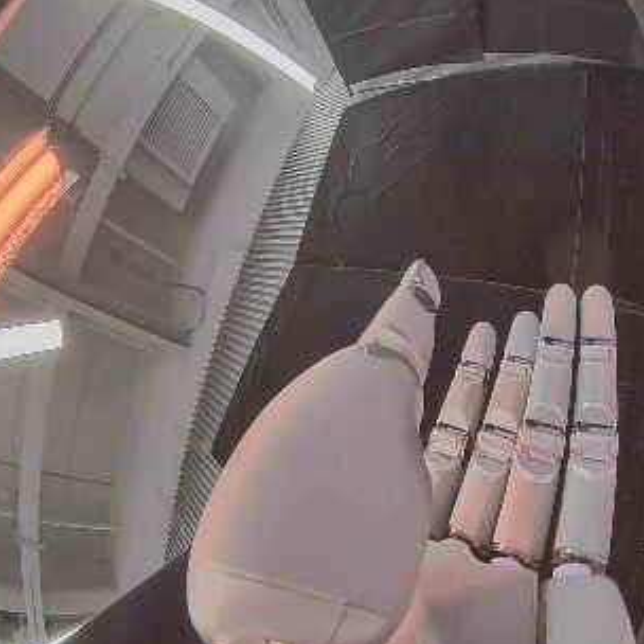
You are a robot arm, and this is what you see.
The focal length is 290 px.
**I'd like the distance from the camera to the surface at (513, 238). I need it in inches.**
25.1in

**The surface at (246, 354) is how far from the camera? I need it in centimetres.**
136.5cm

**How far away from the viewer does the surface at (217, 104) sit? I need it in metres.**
1.935m

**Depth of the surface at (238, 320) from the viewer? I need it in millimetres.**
1531mm

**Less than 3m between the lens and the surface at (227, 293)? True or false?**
true

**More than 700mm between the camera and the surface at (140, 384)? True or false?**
true

